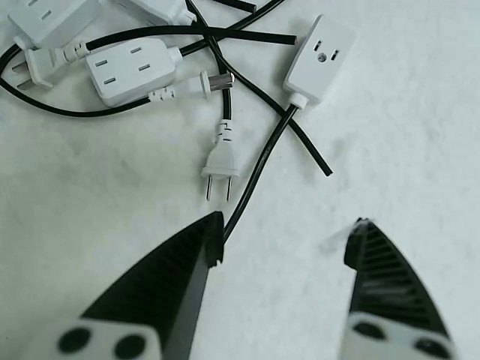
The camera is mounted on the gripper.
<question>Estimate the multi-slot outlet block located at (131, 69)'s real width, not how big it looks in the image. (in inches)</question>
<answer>approximately 1.3 in</answer>
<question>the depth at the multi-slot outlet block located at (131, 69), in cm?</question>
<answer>approximately 20.1 cm</answer>
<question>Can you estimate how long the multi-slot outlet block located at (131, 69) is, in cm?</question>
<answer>approximately 5.4 cm</answer>
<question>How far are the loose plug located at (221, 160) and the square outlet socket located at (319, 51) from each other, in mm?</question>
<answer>approximately 90 mm</answer>
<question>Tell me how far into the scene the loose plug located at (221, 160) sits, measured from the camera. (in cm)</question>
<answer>approximately 21.4 cm</answer>
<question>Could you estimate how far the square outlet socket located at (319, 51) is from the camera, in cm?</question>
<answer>approximately 20.7 cm</answer>
